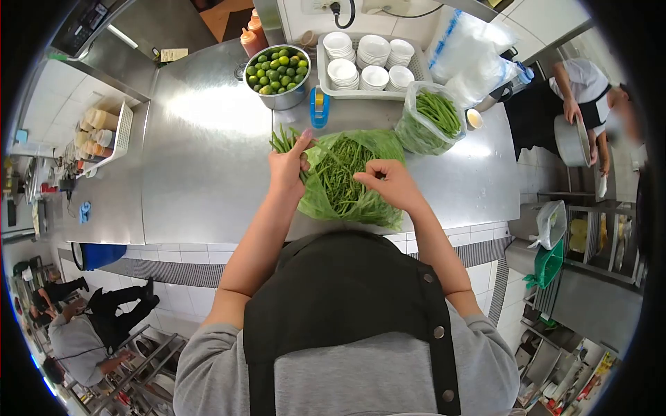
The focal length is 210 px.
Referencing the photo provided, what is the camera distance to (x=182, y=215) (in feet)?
1.949

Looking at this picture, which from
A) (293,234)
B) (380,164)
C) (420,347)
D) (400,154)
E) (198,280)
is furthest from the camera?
(198,280)

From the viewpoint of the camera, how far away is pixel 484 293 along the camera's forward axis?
154.1cm

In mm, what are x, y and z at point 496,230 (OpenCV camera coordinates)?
(1542, 152, 1503)

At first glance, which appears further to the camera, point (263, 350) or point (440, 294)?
point (440, 294)

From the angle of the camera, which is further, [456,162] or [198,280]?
[198,280]

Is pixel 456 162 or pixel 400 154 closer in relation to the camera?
pixel 400 154

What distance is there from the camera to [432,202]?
0.609m

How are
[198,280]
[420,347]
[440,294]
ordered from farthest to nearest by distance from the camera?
[198,280] > [440,294] > [420,347]

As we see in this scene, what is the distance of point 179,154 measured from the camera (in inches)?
21.89

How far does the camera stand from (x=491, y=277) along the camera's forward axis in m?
1.538

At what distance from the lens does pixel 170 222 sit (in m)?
0.600

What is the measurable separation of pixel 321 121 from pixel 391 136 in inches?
7.45

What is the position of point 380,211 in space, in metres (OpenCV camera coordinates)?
(0.126, -0.006, 0.513)

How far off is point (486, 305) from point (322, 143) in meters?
2.159

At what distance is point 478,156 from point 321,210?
57.5 centimetres

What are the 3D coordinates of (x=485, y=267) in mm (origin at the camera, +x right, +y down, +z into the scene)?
(1468, 496, 1548)

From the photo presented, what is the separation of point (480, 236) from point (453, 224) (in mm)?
1283

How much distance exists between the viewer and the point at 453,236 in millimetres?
1539

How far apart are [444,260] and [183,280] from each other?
73.68 inches

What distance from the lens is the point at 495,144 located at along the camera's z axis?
0.588 meters

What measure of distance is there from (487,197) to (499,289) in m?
1.729

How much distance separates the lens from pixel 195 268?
1427 mm
